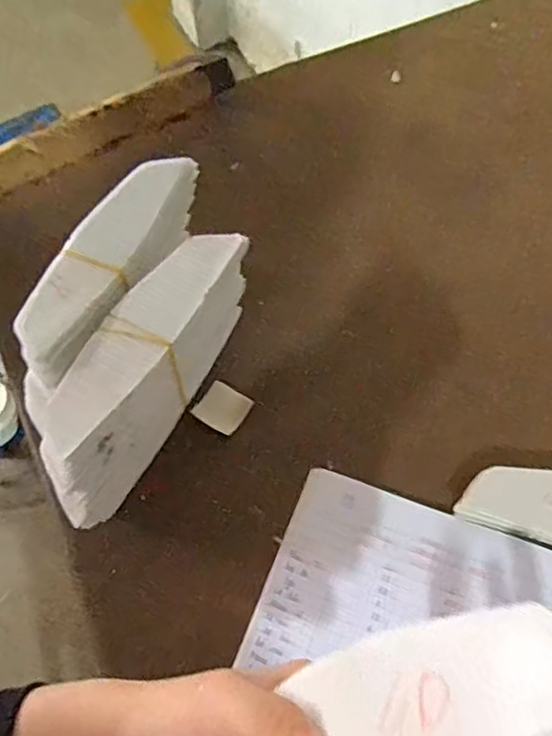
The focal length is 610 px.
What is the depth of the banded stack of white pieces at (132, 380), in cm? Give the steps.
Edges: (245, 235), (61, 507)
Physical size ≈ 22.7 cm
Size in the image = sqrt((245 - 61)^2 + (507 - 235)^2) = 328 px
Distance = focal length * physical size / size in the image = 610 * 22.7 / 328 = 42.2 cm
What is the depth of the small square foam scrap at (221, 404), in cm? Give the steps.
Edges: (203, 395), (243, 422)
Physical size ≈ 3.6 cm
Size in the image = sqrt((243 - 203)^2 + (422 - 395)^2) = 48 px
Distance = focal length * physical size / size in the image = 610 * 3.6 / 48 = 45.8 cm
